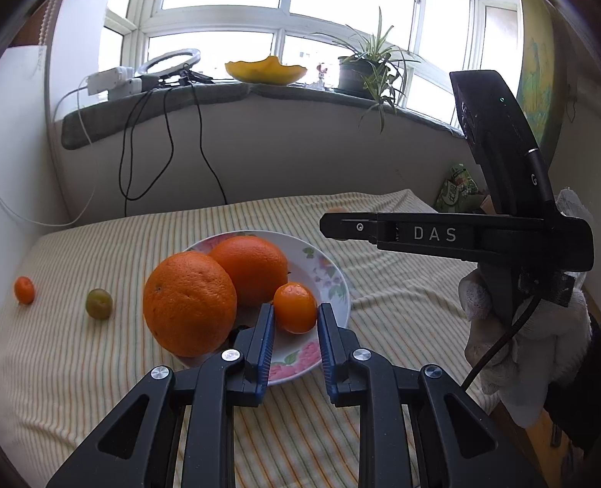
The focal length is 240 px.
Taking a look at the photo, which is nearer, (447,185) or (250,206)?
(250,206)

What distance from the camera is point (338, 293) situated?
0.699 ft

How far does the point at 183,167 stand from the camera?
41.6cm

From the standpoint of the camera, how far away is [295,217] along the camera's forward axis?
0.360m

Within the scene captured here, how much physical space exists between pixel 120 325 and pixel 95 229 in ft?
0.681

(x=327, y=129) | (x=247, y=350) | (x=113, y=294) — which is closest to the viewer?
(x=247, y=350)

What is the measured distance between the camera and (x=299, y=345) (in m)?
0.179

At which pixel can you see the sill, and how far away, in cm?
(155, 106), 32.3 cm

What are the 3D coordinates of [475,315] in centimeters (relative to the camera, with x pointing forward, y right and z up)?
(10.4, 10.2, -4.1)

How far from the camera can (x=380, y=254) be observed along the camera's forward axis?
1.043ft

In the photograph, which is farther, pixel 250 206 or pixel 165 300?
pixel 250 206

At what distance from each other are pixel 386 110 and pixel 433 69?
136.6cm

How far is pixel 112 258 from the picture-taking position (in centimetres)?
23.6

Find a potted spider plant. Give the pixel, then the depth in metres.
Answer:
[372,70], 0.402 metres

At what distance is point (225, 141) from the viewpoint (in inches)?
16.79

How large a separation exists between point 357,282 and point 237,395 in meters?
0.222

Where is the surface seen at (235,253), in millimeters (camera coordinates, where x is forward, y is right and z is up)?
(186, -52, -7)

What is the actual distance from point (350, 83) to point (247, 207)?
0.437m

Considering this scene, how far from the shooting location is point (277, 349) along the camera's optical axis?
17.8 cm
